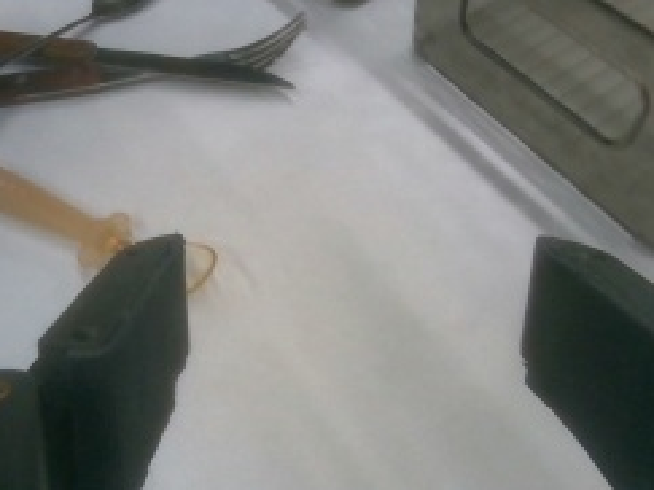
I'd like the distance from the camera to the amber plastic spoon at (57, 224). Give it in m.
0.233
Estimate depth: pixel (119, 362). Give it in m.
0.070
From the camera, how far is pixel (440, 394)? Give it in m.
0.197
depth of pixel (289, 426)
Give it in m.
0.194
